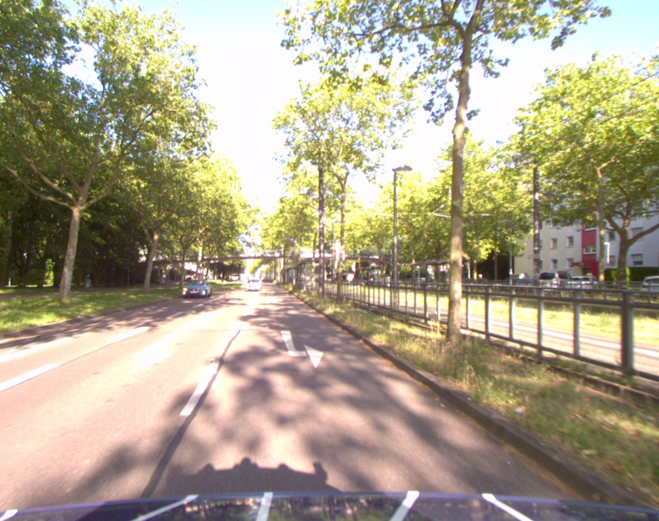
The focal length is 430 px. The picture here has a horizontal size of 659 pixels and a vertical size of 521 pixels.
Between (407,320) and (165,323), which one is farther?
(165,323)

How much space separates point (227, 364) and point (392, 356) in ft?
10.1

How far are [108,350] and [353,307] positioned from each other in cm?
994

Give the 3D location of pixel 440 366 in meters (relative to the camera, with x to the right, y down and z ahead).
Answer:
(1.46, 1.48, 6.16)

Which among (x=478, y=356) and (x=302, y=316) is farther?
(x=302, y=316)

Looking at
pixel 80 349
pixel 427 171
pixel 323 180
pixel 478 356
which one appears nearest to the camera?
pixel 478 356

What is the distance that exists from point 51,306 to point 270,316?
9.68 m

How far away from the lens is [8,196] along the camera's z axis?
2365cm

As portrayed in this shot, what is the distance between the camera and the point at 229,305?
78.3 ft

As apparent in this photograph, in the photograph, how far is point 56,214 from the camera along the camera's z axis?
32.9 meters

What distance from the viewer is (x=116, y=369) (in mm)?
7462

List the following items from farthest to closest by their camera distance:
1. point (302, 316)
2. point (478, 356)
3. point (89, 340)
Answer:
1. point (302, 316)
2. point (89, 340)
3. point (478, 356)

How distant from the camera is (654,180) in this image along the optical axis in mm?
30876

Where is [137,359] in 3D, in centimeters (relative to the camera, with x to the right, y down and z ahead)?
(-404, 205, 832)

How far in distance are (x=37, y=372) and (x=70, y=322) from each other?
7.76 metres

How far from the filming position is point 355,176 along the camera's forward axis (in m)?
32.0

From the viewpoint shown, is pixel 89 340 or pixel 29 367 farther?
pixel 89 340

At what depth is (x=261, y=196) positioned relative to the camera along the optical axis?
42070 mm

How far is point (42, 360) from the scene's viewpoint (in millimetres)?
8119

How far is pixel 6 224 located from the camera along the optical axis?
79.9ft

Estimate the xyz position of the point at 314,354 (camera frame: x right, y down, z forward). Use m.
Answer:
(-0.40, 1.98, 8.98)

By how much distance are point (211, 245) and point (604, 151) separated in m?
53.3

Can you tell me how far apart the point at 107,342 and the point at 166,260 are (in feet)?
223
